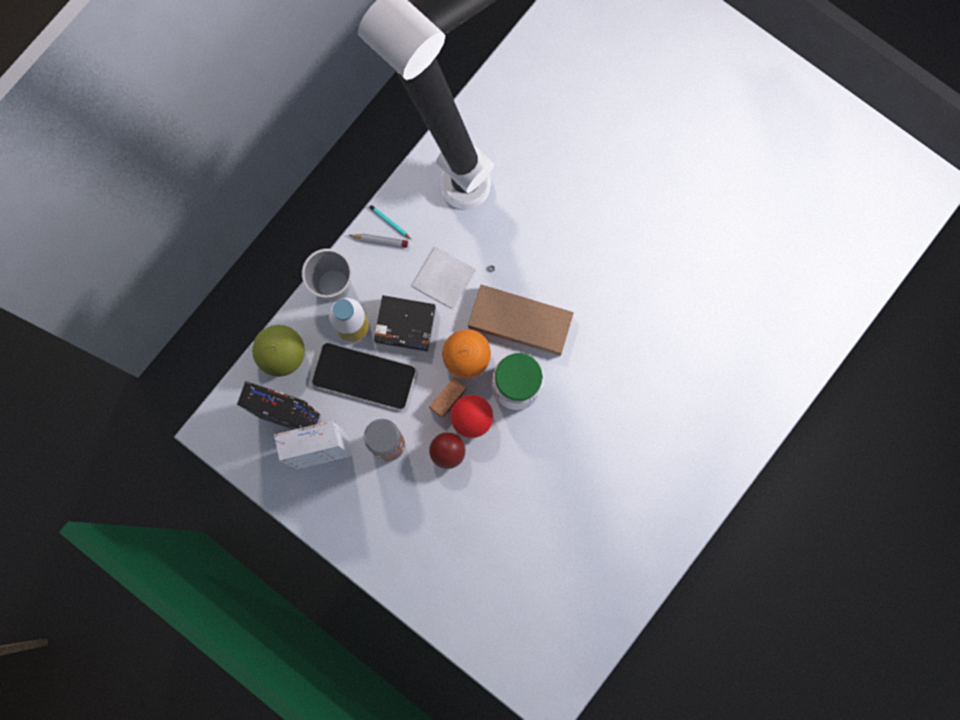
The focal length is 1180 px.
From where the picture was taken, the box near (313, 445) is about 1.7 metres away.
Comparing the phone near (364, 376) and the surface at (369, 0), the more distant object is the surface at (369, 0).
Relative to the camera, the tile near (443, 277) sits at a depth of 1.9 metres.
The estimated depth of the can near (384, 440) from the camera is 1.7 metres.
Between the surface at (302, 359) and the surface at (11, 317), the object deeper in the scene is the surface at (11, 317).
